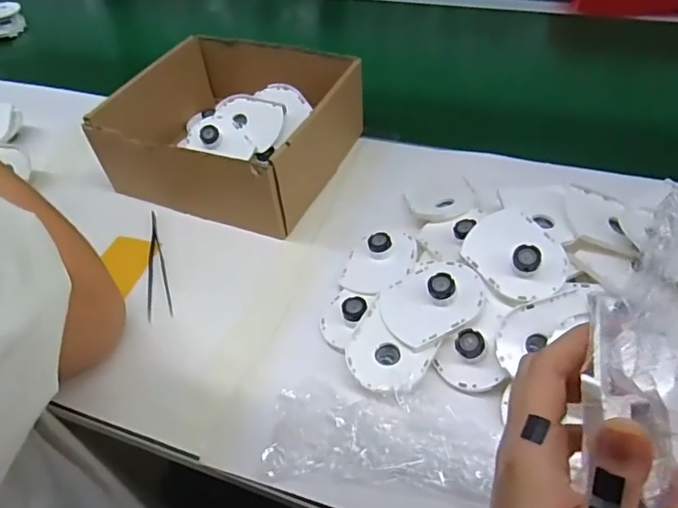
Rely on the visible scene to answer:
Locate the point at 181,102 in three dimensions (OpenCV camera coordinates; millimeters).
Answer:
(-182, -175, 618)

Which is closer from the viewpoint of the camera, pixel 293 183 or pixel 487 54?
pixel 293 183

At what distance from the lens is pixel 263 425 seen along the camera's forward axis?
1.206ft

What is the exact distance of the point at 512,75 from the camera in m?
1.723

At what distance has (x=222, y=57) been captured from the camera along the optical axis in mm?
619

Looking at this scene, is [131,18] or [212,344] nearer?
[212,344]

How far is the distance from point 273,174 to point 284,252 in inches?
3.02

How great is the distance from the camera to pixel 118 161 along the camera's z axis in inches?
20.33

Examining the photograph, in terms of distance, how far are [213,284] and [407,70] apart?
6.666 ft

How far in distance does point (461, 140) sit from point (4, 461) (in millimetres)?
2018

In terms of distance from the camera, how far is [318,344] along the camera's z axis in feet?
1.339

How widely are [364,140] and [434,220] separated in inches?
6.98

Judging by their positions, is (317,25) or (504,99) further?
(317,25)

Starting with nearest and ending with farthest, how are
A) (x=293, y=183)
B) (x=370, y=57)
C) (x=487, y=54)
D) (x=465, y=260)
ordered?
(x=465, y=260) → (x=293, y=183) → (x=487, y=54) → (x=370, y=57)

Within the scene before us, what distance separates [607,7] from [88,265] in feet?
3.104

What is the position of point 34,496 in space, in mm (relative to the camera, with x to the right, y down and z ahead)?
(-229, 182, 402)

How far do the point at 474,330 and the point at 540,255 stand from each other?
0.074 m

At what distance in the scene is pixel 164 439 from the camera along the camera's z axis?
1.201 feet

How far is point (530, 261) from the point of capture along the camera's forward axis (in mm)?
387

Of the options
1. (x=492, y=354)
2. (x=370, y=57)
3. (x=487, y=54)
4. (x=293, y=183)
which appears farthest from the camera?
(x=370, y=57)

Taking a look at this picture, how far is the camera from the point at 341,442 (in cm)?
35.0

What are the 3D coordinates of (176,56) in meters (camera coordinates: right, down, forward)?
(-0.181, -0.220, 0.596)

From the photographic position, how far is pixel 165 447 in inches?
14.24
